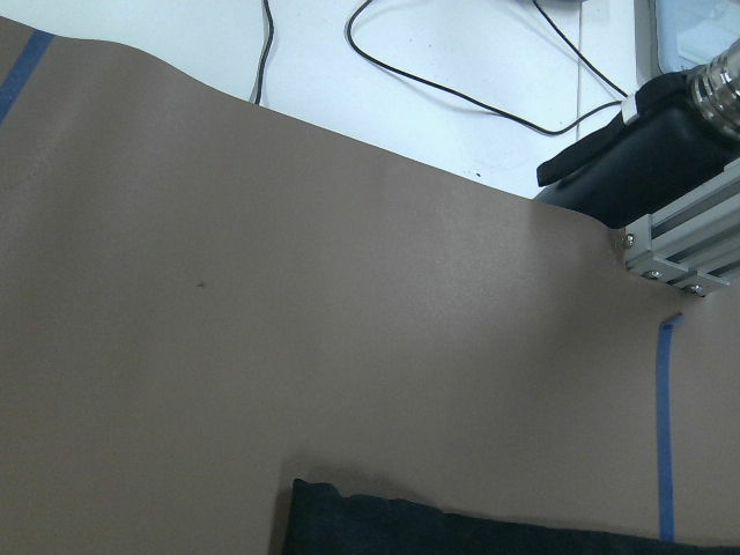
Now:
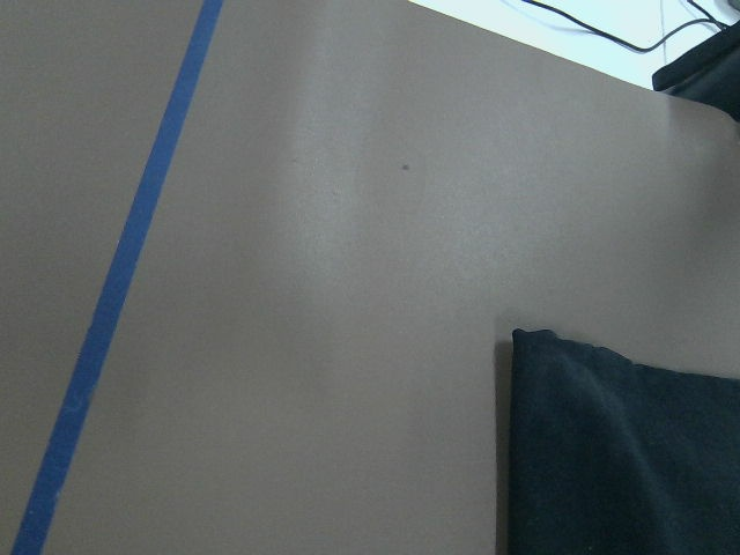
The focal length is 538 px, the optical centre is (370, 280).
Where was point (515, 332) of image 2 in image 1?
[295, 481]
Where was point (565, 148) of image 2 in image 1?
[402, 262]
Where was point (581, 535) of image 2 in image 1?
out of view
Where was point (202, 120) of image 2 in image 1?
out of view
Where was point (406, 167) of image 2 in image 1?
[206, 285]
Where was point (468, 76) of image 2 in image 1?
[300, 183]
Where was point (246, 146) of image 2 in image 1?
[15, 264]
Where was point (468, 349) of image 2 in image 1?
[245, 499]
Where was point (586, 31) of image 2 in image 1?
[492, 113]
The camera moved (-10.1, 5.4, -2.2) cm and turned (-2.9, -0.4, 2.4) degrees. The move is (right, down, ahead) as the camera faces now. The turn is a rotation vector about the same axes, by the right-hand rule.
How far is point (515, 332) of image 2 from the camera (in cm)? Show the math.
Same point in image 1: (295, 481)
Lens distortion: small
Corrected for the turn = (295, 481) rotated by (2.9, 0.4, -2.4) degrees = (308, 453)
Parallax in x = 308 - 515 = -207 px
Pixels from centre = 308 - 370 = -62 px
Depth = (focal length · move right - pixels from centre · move ahead) / parallax = (538 · (-10.1) - (-62) · (-2.2)) / (-207) = (-5433.8 - 136.4) / (-207) = -5570.2 / (-207) = 26.9 cm
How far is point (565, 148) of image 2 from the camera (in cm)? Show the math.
Same point in image 1: (402, 262)
Lens distortion: small
Corrected for the turn = (402, 262) rotated by (2.9, 0.4, -2.4) degrees = (405, 233)
Parallax in x = 405 - 565 = -160 px
Pixels from centre = 405 - 370 = 35 px
Depth = (focal length · move right - pixels from centre · move ahead) / parallax = (538 · (-10.1) - 35 · (-2.2)) / (-160) = (-5433.8 - (-77)) / (-160) = -5356.8 / (-160) = 33.5 cm
